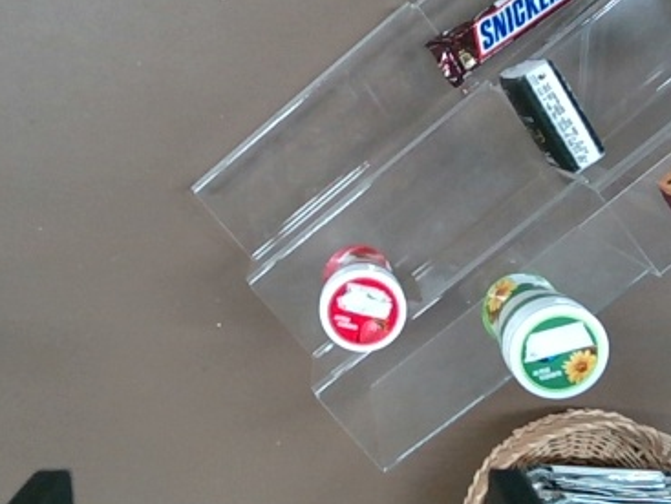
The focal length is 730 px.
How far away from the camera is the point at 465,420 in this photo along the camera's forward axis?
634 mm

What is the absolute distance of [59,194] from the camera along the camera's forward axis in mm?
581

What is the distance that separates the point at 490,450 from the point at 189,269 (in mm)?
308

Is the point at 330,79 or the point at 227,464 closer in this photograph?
the point at 330,79

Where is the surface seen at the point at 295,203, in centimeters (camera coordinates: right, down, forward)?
(-3.3, -4.0, 59.0)

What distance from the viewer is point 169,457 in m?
0.636

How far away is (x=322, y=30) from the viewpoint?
1.829 feet

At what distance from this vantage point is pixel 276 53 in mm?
560

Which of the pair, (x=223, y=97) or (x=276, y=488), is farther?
(x=276, y=488)

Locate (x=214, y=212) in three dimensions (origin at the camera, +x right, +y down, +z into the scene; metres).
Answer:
(-0.098, -0.032, 0.588)

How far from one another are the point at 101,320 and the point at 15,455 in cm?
15.2

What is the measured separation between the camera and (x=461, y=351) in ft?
1.893

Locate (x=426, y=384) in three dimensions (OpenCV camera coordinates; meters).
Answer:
(0.072, 0.104, 0.574)

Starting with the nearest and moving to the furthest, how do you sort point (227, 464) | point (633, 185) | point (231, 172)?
point (633, 185)
point (231, 172)
point (227, 464)

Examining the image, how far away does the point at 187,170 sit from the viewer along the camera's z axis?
58.0cm

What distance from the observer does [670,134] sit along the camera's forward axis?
52.9cm

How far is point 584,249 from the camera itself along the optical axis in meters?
0.535

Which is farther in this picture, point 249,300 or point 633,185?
point 249,300

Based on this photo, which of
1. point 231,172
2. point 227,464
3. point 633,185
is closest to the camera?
point 633,185

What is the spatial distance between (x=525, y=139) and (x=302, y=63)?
18.9 cm

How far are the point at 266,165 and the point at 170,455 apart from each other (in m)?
0.267

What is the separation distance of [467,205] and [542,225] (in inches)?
2.43

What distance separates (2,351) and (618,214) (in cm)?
50.3
